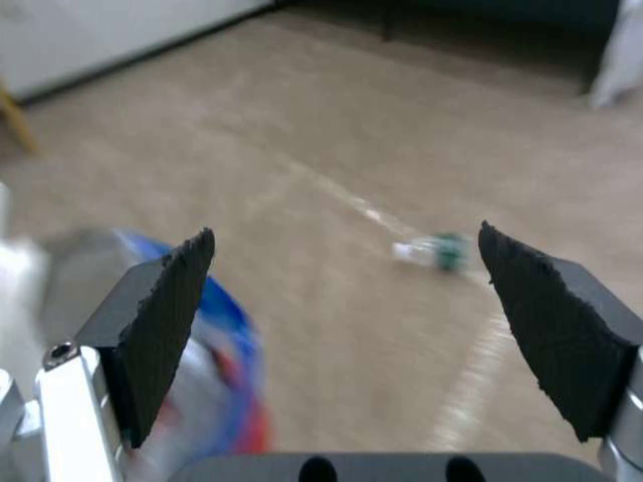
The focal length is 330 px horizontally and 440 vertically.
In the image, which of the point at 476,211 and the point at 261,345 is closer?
the point at 261,345

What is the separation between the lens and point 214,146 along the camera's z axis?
125.4 cm

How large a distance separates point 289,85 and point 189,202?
2.420ft

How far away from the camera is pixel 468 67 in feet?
5.027

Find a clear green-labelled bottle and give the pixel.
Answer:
[431,253]

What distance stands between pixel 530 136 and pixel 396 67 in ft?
2.226

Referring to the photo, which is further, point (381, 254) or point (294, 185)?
point (294, 185)

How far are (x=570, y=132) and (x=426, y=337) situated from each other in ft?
2.955

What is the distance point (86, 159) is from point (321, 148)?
0.918 metres

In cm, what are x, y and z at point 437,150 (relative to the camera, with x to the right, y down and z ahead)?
(39.7, -22.5, 112.6)

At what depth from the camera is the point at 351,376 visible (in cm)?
64.9

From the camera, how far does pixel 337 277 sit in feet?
2.663

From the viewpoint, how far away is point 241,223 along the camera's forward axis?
0.966m

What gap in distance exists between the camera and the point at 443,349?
671 millimetres

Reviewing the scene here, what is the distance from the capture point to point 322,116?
1343 millimetres

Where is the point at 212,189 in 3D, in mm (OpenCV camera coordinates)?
(-363, -119, 1082)

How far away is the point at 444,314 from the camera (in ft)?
2.364

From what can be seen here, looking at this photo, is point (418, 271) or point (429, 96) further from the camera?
point (429, 96)
